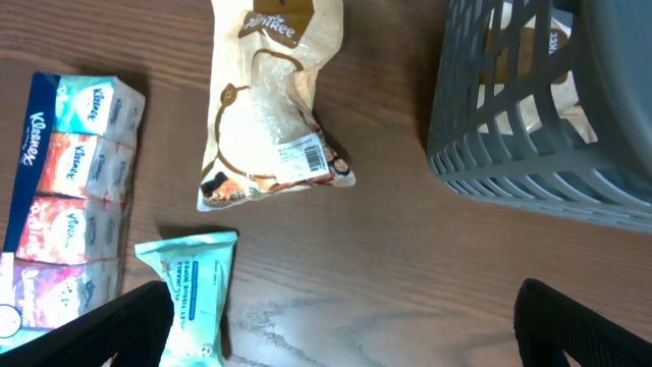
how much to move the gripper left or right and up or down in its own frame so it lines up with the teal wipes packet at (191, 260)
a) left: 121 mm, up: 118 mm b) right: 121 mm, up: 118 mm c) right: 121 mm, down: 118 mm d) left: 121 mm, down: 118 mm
d) left: 121 mm, down: 118 mm
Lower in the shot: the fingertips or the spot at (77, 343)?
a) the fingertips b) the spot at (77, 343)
b) the spot at (77, 343)
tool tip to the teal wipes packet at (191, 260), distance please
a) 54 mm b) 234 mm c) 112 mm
b) 234 mm
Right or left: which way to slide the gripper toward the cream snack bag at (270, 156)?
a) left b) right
a) left
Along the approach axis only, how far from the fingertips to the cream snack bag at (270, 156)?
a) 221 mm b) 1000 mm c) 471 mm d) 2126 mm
a) 221 mm
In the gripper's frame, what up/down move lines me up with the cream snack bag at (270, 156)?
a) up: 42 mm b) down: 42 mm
b) down: 42 mm
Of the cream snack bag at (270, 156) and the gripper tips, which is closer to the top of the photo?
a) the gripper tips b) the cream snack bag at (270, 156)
b) the cream snack bag at (270, 156)
